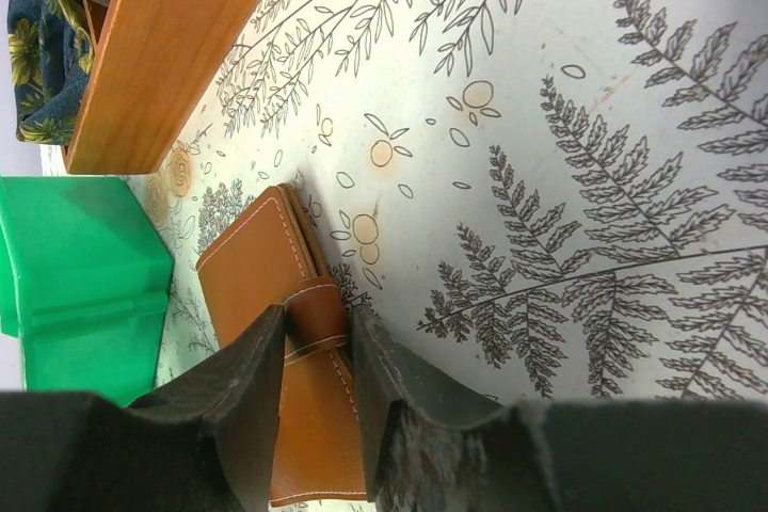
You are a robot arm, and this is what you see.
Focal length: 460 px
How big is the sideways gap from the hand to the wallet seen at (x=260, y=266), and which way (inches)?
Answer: Just about 0.8 in left.
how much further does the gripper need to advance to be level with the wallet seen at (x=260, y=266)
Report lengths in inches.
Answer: Approx. 0.9 in.
